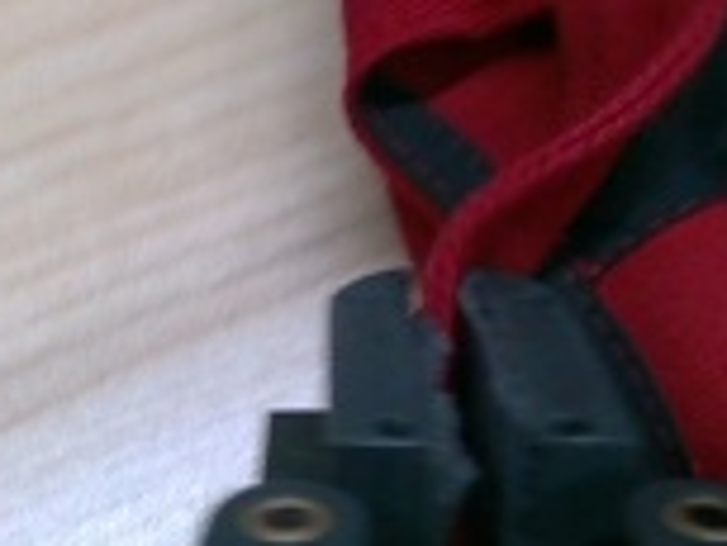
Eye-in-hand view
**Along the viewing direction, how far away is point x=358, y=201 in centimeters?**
Approx. 14.3 centimeters

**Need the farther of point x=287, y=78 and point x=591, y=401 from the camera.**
Point x=287, y=78

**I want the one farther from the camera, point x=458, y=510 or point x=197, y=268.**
Point x=197, y=268

